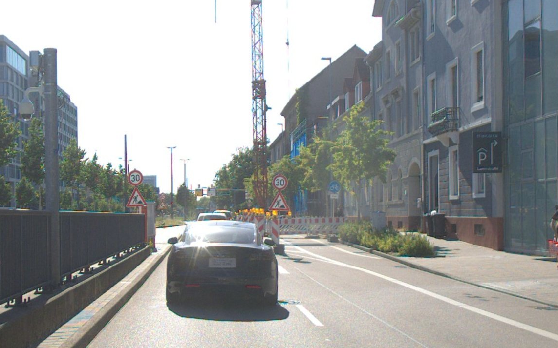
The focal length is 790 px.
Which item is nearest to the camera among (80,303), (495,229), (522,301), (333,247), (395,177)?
(80,303)

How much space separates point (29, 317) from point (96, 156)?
185 feet

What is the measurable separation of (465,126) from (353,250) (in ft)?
23.8

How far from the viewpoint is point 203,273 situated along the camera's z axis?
12.8m

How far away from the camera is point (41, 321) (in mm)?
8314

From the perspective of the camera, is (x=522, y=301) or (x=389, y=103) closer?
(x=522, y=301)

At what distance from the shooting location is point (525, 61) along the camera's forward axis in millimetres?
29387

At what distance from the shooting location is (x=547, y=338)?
1075 cm

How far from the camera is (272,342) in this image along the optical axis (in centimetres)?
970

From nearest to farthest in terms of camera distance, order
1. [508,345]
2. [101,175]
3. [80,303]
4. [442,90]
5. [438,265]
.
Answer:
[508,345], [80,303], [438,265], [442,90], [101,175]

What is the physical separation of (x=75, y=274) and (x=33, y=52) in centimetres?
409

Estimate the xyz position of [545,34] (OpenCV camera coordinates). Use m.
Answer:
(8.98, -4.49, 27.67)

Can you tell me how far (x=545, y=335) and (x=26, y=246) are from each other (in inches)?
278

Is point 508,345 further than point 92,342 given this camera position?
Yes

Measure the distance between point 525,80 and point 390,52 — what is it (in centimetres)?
2053

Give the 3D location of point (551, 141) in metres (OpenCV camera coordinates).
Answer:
(9.08, -1.03, 27.13)

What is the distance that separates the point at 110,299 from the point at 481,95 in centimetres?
2467

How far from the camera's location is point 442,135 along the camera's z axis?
122 feet

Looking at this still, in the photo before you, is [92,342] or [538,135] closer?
[92,342]

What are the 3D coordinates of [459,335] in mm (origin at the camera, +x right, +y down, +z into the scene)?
(2455, 2098, 10856)

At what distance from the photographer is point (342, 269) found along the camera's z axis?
23571 mm

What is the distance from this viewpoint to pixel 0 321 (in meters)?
7.23

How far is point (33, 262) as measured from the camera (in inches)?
351
